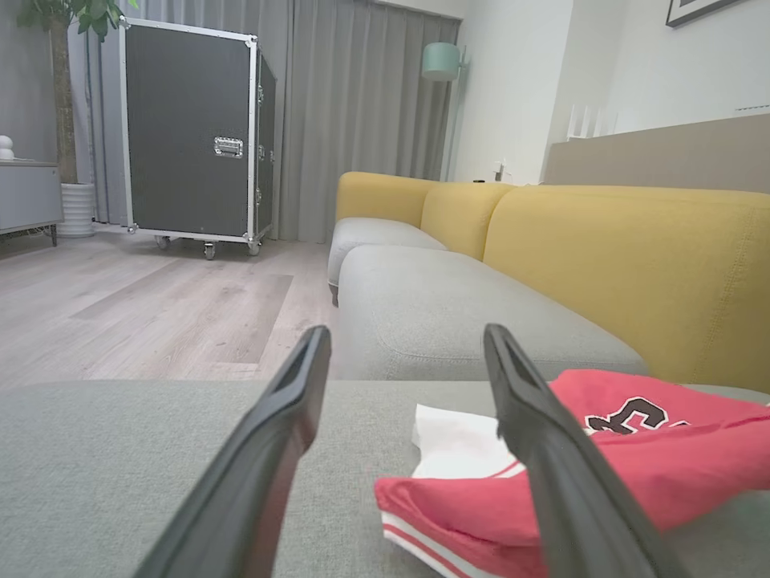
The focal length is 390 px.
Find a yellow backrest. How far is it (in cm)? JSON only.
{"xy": [698, 270], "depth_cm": 73.6}
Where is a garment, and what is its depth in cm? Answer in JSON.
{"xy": [715, 446], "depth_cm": 23.3}
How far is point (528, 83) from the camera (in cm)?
206.7
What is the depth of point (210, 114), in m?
2.21
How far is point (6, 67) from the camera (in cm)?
216.2
